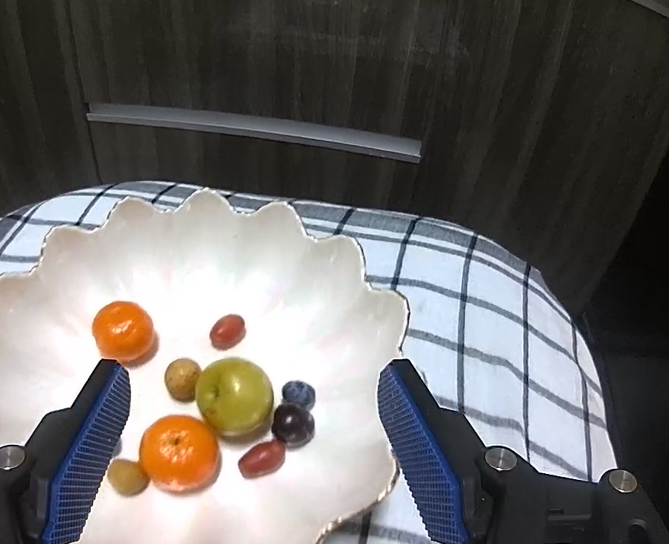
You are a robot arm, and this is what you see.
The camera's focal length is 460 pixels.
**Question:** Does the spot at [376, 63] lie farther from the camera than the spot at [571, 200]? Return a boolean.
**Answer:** false

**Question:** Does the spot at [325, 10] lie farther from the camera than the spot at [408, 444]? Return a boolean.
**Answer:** true

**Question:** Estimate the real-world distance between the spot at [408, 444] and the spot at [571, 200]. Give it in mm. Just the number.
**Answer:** 746

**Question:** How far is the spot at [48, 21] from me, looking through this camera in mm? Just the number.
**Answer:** 575

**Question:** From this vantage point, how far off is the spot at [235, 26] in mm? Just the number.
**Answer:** 584

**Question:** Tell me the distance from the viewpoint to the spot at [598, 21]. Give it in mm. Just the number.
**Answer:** 501

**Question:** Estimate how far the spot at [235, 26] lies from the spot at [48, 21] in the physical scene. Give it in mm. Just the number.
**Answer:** 339

